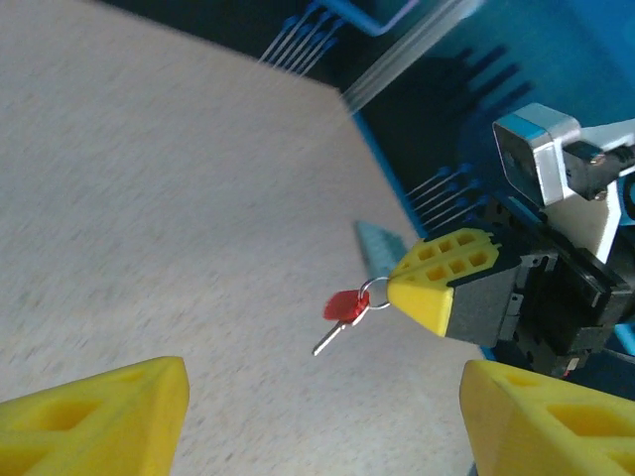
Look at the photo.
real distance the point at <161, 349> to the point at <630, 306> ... 31.5 centimeters
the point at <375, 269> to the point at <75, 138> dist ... 39.5 centimeters
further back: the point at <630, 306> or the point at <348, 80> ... The point at <348, 80>
